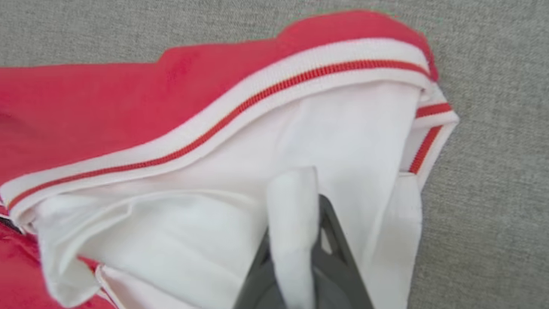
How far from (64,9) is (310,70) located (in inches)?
6.01

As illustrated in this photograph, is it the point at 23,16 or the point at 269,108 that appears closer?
the point at 269,108

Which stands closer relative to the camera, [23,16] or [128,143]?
[128,143]

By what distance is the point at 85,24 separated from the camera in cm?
19.6

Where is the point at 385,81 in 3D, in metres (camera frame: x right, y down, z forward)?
(0.036, -0.024, 0.119)

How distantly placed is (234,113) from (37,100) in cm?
12.4

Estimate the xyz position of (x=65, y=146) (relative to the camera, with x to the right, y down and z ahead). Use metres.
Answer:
(-0.095, -0.003, 0.175)

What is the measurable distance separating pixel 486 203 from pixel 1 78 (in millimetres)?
247

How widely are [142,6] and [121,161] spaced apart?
0.080 m

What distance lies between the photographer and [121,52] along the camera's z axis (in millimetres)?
186

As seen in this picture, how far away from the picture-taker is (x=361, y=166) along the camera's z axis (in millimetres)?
118

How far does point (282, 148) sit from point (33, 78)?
0.152 meters

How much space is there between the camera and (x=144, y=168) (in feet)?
0.490

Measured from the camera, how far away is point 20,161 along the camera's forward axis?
0.175 meters

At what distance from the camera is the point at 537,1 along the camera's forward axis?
12.8 cm

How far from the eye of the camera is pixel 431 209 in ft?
0.443

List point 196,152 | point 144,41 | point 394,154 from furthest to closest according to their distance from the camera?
point 144,41 → point 196,152 → point 394,154

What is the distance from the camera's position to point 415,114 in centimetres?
13.0

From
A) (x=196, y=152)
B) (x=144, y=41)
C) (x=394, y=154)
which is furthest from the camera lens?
(x=144, y=41)

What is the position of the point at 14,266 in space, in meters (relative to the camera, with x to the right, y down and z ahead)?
(-0.134, 0.058, 0.194)

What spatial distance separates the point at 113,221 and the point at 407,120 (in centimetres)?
11.3

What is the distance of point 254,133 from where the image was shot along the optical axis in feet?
0.448

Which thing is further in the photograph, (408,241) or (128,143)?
(128,143)
